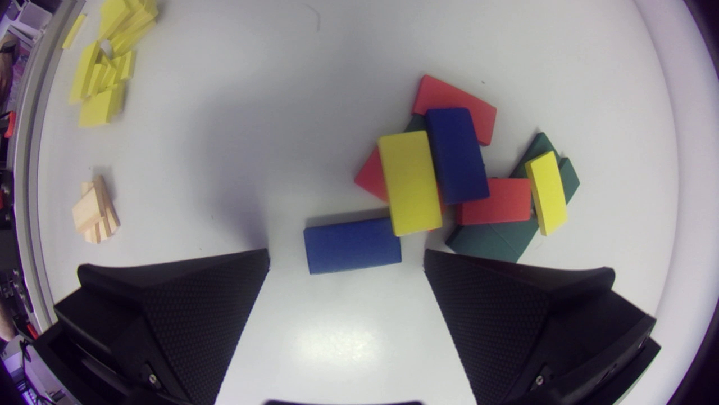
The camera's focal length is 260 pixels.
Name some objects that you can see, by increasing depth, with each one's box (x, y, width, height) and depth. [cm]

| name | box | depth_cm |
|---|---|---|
| blue wooden block | [425, 108, 64, 97] | 10.0 |
| yellow wooden block | [378, 130, 64, 106] | 10.4 |
| red wooden block | [456, 178, 75, 47] | 10.6 |
| yellow wooden block | [525, 151, 43, 84] | 10.6 |
| red wooden block | [412, 75, 85, 71] | 11.0 |
| red wooden block | [354, 147, 92, 66] | 11.0 |
| green wooden block | [404, 114, 22, 18] | 11.0 |
| blue wooden block | [304, 218, 98, 56] | 11.1 |
| green wooden block | [509, 132, 51, 46] | 11.2 |
| green wooden block | [447, 224, 72, 39] | 11.2 |

